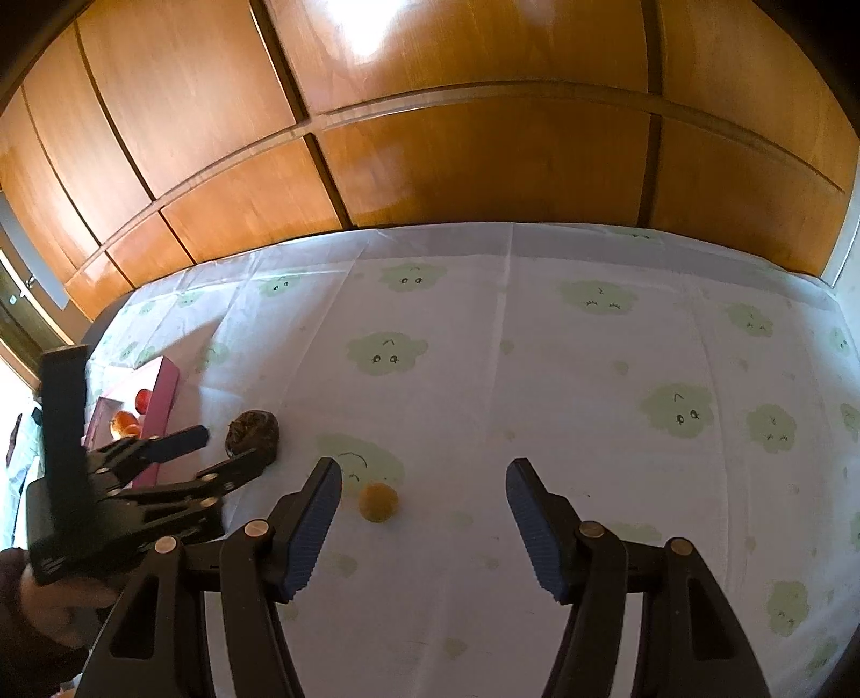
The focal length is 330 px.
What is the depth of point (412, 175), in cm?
33.2
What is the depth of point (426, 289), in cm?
29.9
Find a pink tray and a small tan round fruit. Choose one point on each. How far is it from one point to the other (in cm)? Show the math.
Pink tray: pixel (159, 374), depth ≈ 28.1 cm
Small tan round fruit: pixel (377, 500), depth ≈ 18.2 cm
Gap across the image ≈ 27.4 cm
Depth gap = 28.1 - 18.2 = 9.9 cm
Total distance = √(gap across the image² + depth gap²) = √(27.4² + 9.9²) = 29.1 cm
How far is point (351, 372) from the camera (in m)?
0.262
